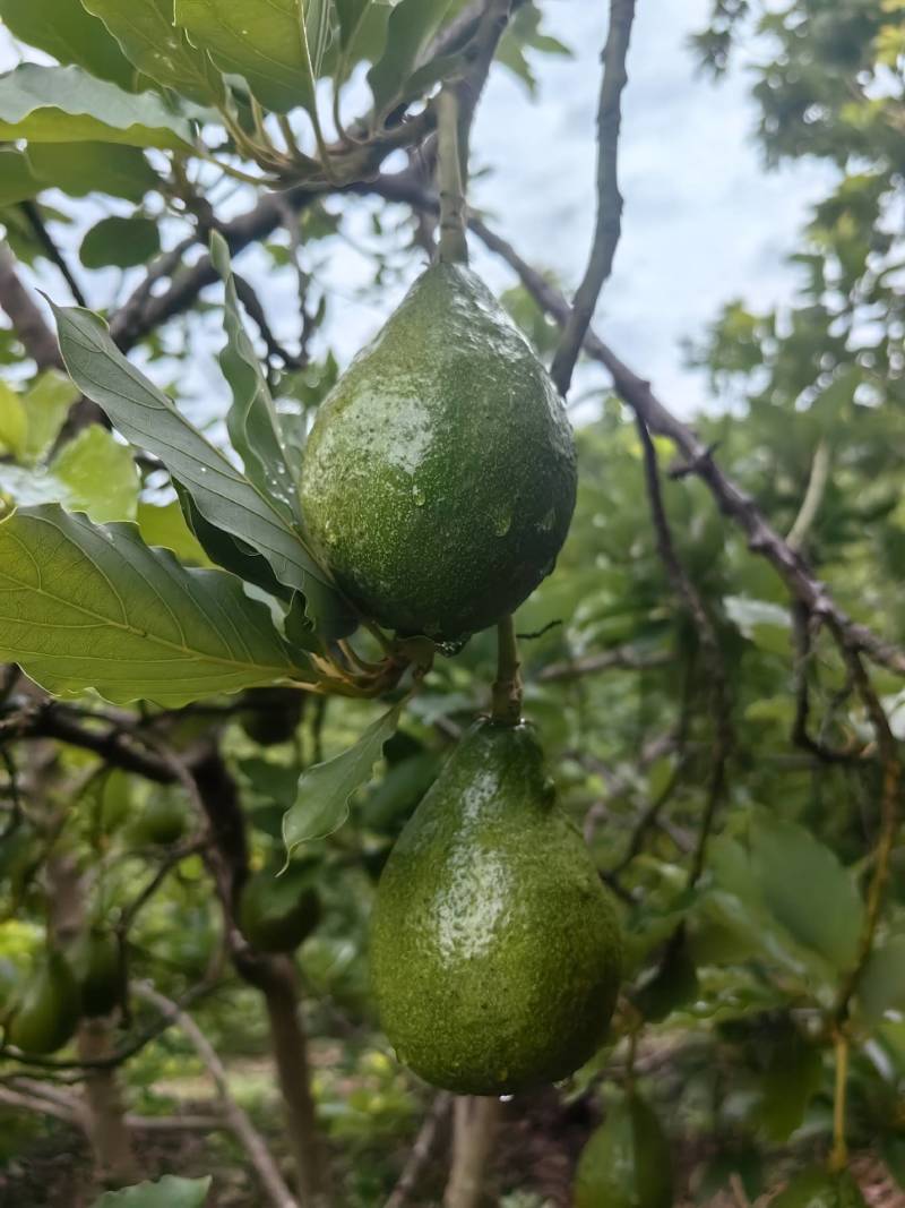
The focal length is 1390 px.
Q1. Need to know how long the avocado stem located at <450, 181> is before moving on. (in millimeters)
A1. Roughly 65 mm

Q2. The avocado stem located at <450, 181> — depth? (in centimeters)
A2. Roughly 50.1 cm

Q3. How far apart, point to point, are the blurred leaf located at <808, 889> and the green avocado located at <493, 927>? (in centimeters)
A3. Roughly 22.2 cm

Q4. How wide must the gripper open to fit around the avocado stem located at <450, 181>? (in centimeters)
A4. Roughly 0.8 cm

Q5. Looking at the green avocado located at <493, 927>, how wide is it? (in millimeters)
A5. Roughly 87 mm

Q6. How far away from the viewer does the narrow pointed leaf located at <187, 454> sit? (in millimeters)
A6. Roughly 475 mm

